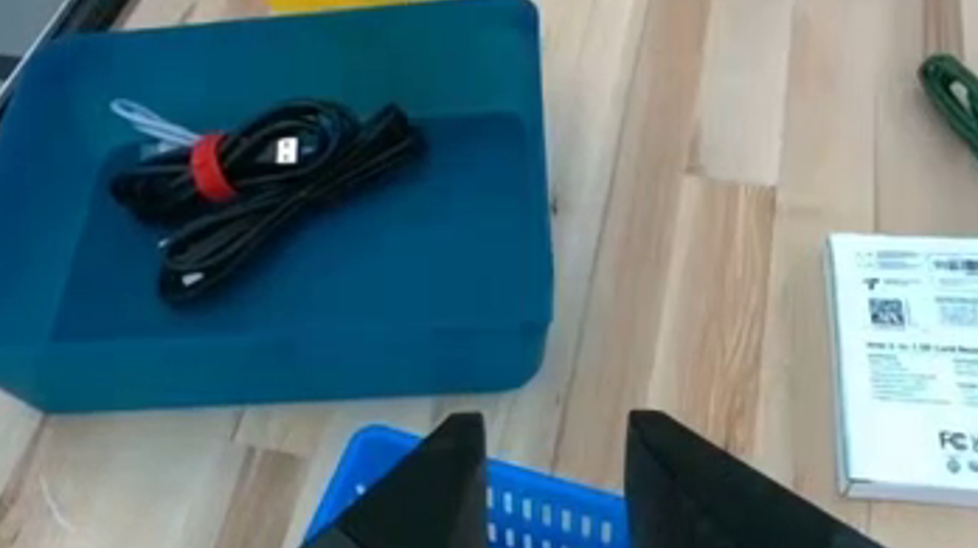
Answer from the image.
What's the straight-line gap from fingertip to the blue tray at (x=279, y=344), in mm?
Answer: 259
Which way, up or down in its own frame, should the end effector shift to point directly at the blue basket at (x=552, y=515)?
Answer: down
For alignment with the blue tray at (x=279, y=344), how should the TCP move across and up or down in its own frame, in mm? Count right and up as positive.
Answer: [-89, -82]
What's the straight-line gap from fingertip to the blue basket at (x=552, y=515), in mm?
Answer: 210
